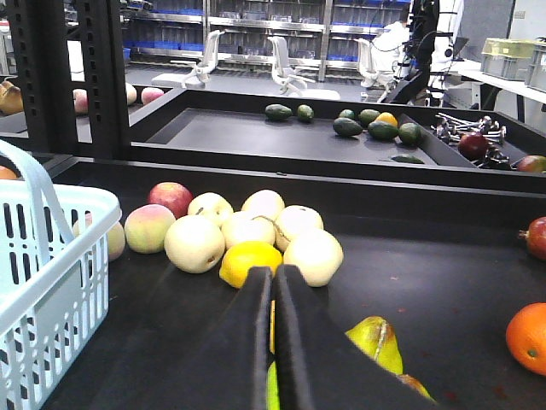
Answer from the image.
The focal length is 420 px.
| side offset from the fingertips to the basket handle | left by 18.0 centimetres |
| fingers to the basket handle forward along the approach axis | 21.7 centimetres |
